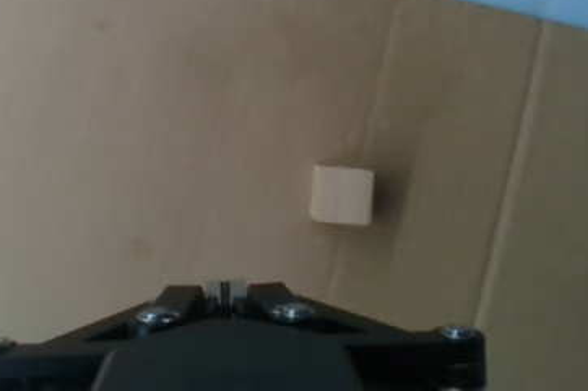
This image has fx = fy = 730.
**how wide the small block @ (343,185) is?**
3.2 cm

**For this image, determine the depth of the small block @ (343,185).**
40.1 cm

